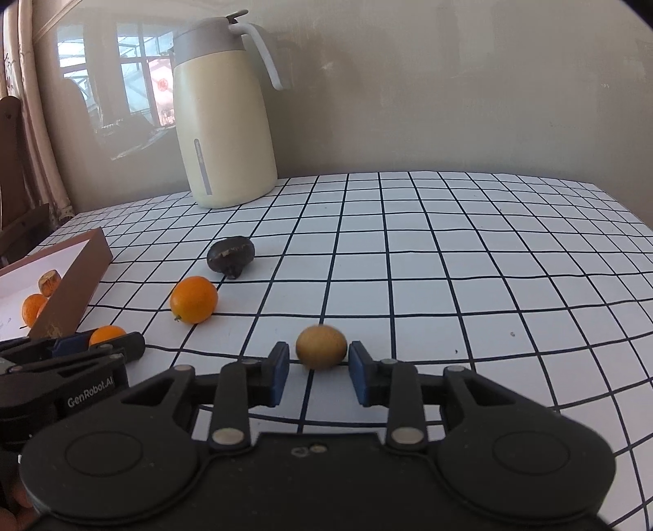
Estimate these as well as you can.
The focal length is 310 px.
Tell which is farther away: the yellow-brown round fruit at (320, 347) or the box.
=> the box
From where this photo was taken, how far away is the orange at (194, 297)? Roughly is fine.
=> 8 in
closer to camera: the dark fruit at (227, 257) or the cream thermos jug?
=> the dark fruit
